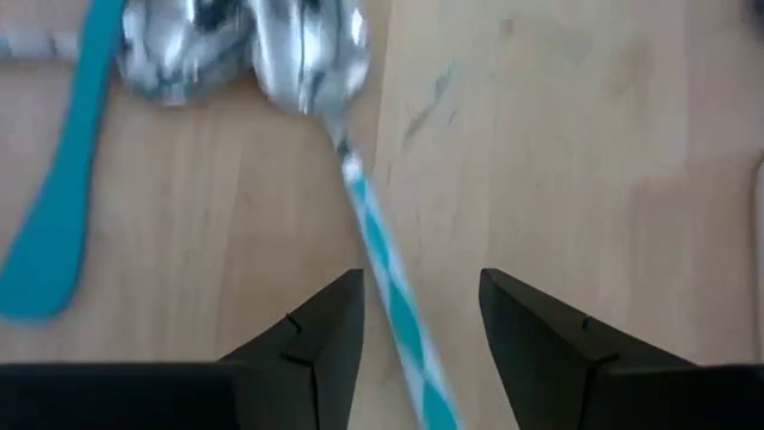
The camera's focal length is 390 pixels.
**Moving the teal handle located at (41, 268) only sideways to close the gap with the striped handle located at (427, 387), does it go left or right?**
right

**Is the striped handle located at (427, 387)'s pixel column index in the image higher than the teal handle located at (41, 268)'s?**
yes

